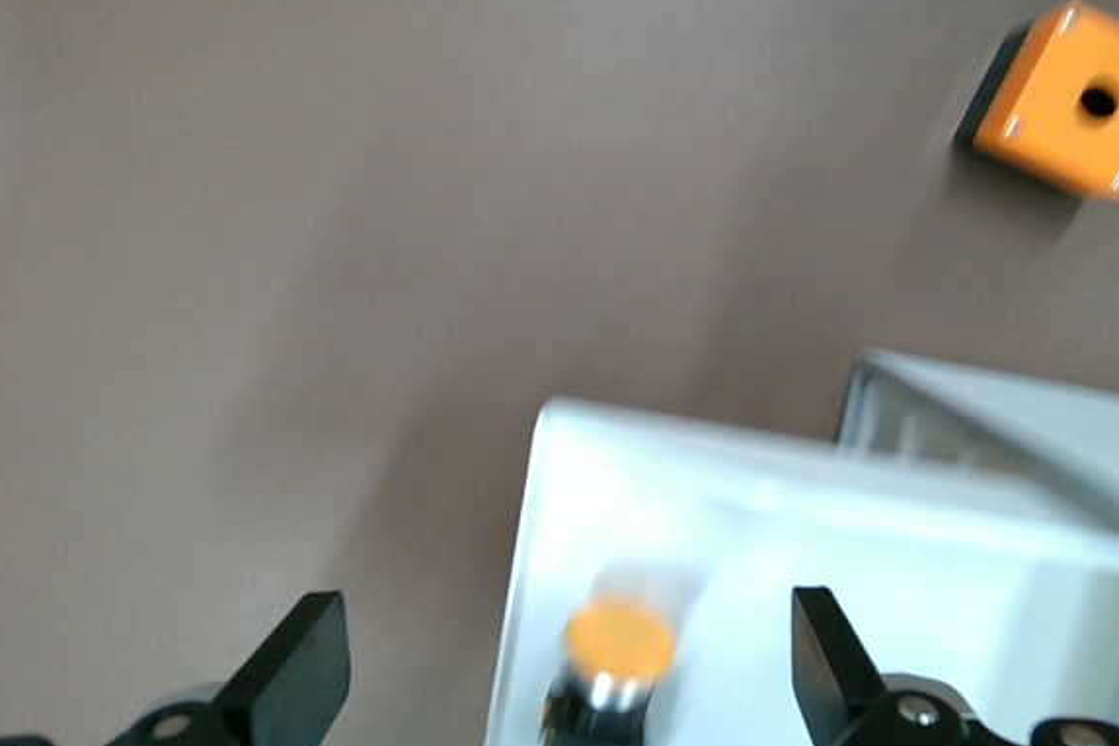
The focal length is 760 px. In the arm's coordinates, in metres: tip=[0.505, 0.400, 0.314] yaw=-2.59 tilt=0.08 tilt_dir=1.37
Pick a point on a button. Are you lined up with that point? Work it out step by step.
Button: at (618, 641)
Where the gripper would land: (599, 458)
Gap right in the image: about 0.007 m
Gap up in the image: about -0.063 m
Image right, in the arm's axes = (cos(yaw), sin(yaw)) = (cos(-2.59), sin(-2.59)) = (-0.852, -0.524)
Image up, in the arm's axes = (-sin(yaw), cos(yaw)) = (0.524, -0.852)
Move = gap right * image right + gap up * image up = 0.007 * (-0.852, -0.524) + (-0.063) * (0.524, -0.852) = (-0.039, 0.050) m
New position = tip + move = (0.505, 0.400) + (-0.039, 0.050) = (0.466, 0.450) m
Length of the move = sqrt((-0.039)^2 + 0.050^2) = 0.063 m
Lined up (within 0.02 m)? 0.063 >= 0.02, so no
